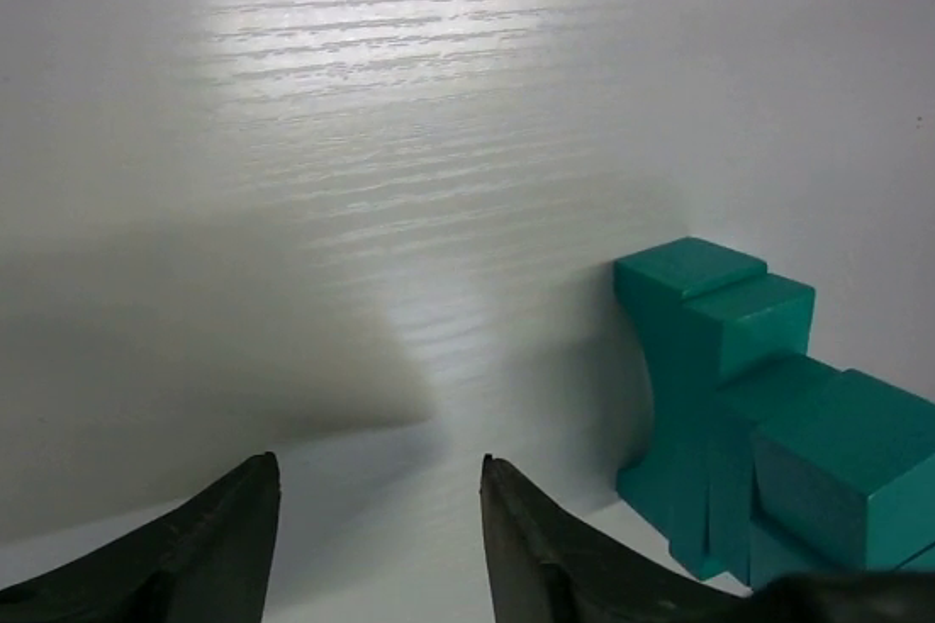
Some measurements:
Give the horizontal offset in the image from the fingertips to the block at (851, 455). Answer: Right 3 inches
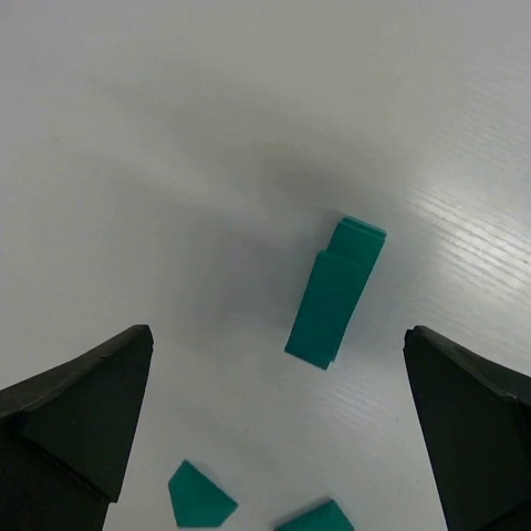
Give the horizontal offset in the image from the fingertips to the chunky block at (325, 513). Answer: Right 1 inch
